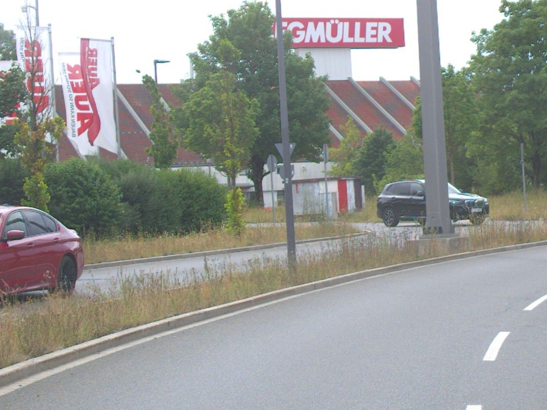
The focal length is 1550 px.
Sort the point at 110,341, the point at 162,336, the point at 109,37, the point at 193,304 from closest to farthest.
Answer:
the point at 110,341, the point at 162,336, the point at 193,304, the point at 109,37

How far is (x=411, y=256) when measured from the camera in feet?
99.2

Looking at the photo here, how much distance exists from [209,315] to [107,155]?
109ft

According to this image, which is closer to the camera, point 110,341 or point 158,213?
point 110,341

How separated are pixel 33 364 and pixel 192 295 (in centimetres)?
652

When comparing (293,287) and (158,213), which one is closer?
(293,287)

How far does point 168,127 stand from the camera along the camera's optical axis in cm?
5827

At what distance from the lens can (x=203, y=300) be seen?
20.0 m

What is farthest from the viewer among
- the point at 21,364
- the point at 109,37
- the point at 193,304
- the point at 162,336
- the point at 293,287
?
the point at 109,37

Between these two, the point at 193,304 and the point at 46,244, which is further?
the point at 46,244

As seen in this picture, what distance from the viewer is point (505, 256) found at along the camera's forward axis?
110ft

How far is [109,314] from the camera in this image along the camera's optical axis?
17.6m

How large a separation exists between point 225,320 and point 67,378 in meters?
6.06

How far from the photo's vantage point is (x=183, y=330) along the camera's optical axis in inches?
691

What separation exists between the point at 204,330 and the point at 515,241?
69.2 ft

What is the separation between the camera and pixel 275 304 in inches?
835

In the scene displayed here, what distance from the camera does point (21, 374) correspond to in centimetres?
1259

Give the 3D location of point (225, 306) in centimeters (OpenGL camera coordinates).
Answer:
(-63, -130, -2011)

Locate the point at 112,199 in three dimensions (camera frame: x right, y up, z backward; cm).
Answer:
(-492, 17, -4765)

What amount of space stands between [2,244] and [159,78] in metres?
35.8

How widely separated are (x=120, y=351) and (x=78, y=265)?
9.44 m

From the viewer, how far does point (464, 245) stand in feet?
113

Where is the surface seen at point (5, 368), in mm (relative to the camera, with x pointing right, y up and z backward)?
(-2291, -1391, -13360)
